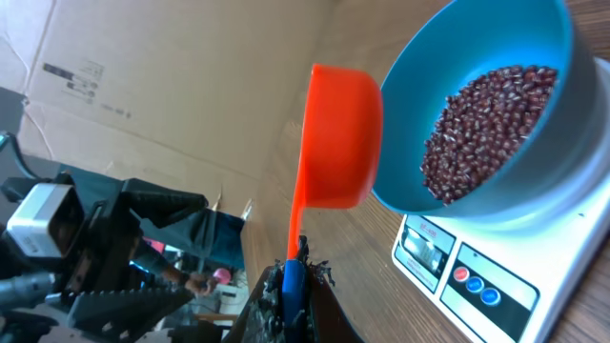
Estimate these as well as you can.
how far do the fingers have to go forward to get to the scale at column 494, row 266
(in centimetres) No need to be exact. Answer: 11
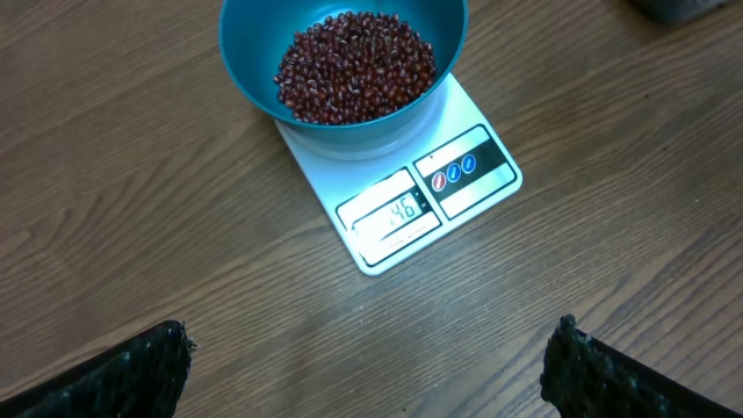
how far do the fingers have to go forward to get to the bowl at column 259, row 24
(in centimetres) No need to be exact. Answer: 25
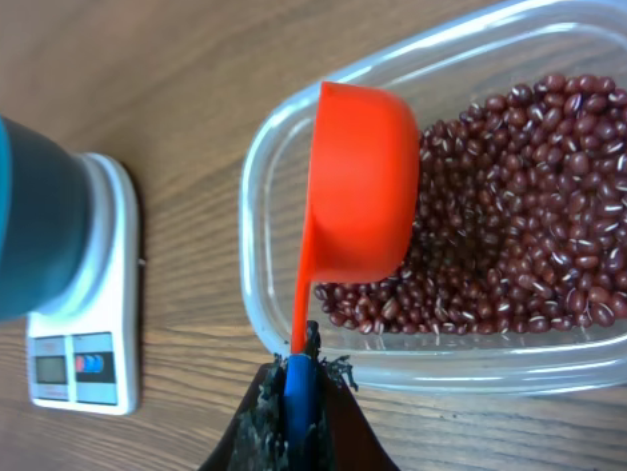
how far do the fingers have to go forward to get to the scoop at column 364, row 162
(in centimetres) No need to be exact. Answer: 3
